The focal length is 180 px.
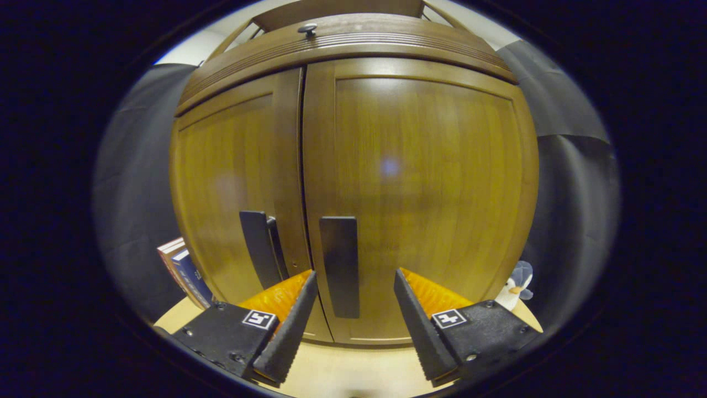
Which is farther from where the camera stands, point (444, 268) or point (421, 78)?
point (444, 268)

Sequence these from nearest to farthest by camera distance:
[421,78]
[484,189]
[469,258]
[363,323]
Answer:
[421,78], [484,189], [469,258], [363,323]

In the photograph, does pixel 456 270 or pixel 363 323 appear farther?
pixel 363 323

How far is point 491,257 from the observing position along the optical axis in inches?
6.81

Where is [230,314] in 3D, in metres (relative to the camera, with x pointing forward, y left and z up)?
(0.058, 0.067, -0.068)

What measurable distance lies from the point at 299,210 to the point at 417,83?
188 millimetres

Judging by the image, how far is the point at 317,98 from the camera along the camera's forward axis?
13.8cm

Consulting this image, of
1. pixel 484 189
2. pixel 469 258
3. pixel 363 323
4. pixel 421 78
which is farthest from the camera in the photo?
pixel 363 323

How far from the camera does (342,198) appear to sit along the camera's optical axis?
0.17 m

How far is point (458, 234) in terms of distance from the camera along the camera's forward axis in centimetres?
16.6

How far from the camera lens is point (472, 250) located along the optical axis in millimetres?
171

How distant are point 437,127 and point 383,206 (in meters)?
0.10

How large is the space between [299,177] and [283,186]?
20 mm

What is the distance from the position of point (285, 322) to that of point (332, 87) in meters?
0.21

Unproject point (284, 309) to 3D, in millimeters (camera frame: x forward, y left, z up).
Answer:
(85, 43, -75)

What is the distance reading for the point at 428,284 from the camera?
0.12 metres

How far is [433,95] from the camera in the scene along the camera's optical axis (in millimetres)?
128

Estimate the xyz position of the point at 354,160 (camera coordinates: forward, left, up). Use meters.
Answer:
(0.154, 0.000, 0.044)

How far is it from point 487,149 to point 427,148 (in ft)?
0.24

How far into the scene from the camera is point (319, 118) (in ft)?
0.47

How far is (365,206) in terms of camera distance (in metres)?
0.17

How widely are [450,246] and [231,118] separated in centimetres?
30.5
